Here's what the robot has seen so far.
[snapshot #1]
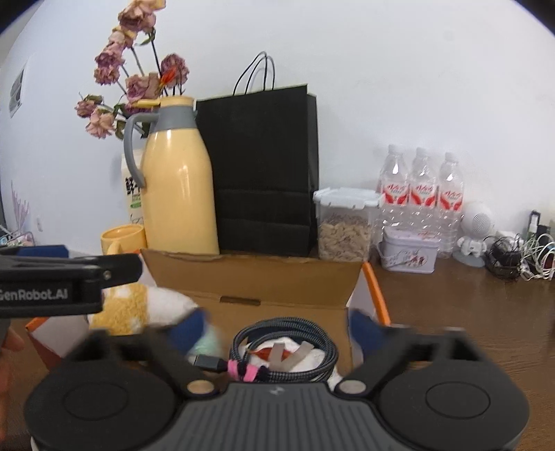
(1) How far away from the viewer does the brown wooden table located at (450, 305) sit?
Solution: approximately 31.6 centimeters
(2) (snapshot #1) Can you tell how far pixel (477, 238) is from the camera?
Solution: approximately 43.1 centimeters
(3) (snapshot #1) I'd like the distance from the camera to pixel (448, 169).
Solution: approximately 42.6 centimeters
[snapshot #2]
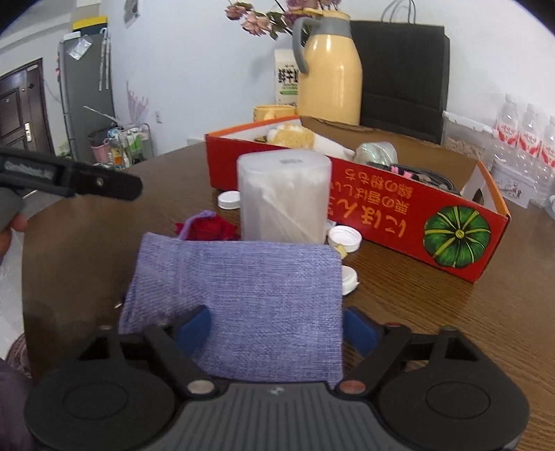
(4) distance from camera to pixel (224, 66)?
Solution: approximately 87.1 centimeters
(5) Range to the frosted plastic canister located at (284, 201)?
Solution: approximately 16.8 centimeters
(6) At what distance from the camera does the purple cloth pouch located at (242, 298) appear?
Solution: approximately 13.1 centimeters
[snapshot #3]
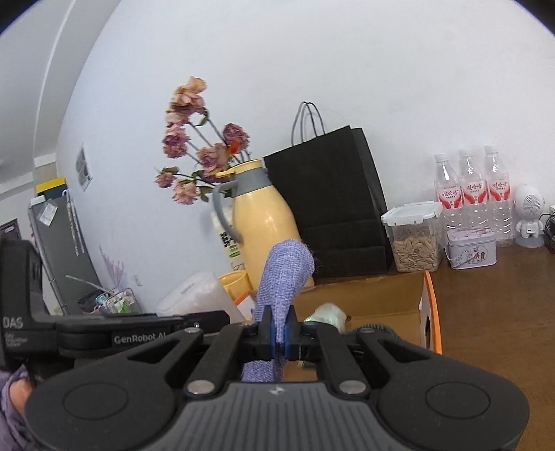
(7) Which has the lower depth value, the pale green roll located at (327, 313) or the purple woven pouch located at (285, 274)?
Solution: the purple woven pouch
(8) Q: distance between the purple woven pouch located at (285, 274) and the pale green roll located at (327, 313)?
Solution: approximately 24.2 centimeters
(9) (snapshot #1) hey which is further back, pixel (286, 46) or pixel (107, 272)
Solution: pixel (286, 46)
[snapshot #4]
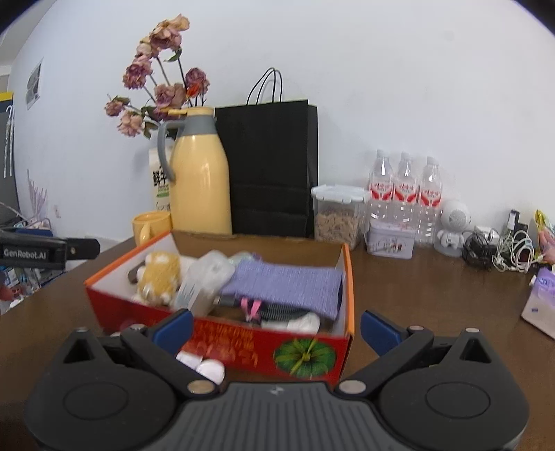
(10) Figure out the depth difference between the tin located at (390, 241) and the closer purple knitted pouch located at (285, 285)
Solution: approximately 19.7 centimeters
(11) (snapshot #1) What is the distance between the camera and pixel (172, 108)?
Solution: approximately 36.1 centimeters
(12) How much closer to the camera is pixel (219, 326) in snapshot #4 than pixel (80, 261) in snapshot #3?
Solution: 191.0 centimeters
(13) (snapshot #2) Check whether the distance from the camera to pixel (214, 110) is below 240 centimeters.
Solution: yes
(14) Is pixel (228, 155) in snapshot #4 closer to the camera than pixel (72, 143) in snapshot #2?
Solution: yes
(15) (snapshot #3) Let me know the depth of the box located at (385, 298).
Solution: approximately 37.4 centimeters
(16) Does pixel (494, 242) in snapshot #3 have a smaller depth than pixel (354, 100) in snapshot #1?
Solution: yes
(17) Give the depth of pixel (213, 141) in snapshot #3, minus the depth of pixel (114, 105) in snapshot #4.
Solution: 26.1 centimeters
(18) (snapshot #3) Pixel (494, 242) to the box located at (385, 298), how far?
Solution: approximately 26.4 centimeters
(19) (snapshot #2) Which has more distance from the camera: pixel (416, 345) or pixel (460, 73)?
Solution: pixel (460, 73)
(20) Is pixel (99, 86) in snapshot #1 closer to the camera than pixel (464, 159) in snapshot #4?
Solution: no
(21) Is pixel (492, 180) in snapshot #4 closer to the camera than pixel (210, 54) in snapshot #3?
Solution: yes
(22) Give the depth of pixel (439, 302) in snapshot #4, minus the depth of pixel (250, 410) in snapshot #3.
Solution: 31.2 centimeters
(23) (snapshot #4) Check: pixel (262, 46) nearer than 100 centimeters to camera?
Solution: yes
